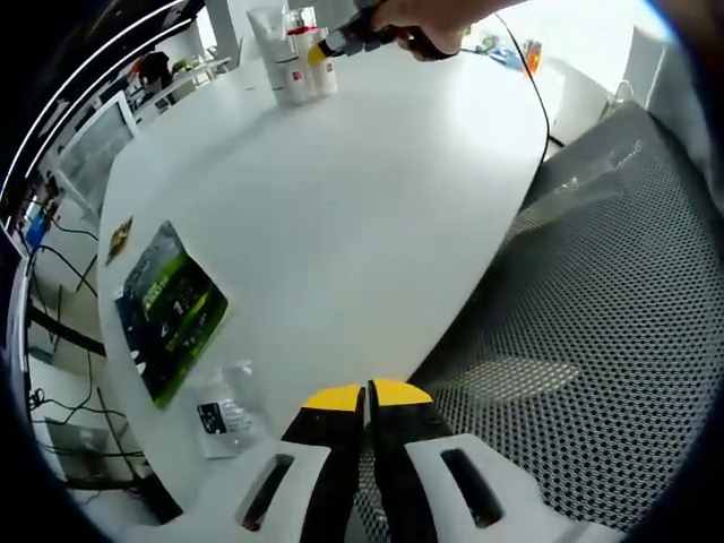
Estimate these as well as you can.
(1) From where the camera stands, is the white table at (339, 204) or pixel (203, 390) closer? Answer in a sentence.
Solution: Pixel (203, 390) is closer.
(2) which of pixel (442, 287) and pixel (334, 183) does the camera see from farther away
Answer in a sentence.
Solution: The farther one is pixel (334, 183).
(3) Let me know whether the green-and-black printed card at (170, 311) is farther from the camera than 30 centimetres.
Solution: No.
